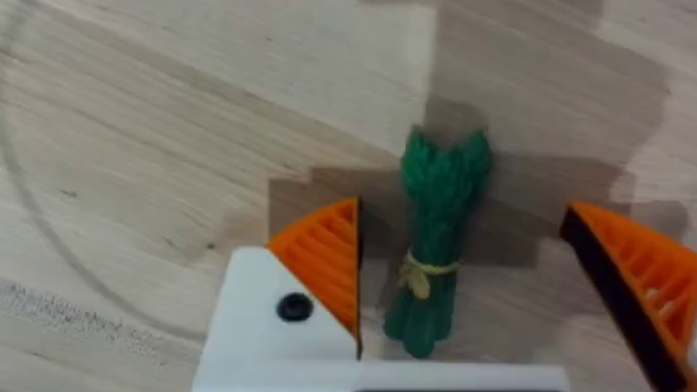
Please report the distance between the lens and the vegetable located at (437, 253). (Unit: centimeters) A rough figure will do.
18cm.
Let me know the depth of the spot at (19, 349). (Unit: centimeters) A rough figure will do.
25cm.
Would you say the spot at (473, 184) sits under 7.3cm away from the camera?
No.
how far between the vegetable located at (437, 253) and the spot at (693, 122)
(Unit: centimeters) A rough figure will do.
11cm.
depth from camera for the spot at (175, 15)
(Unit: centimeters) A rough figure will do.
18cm.
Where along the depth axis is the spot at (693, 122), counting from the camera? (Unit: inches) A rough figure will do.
7in.
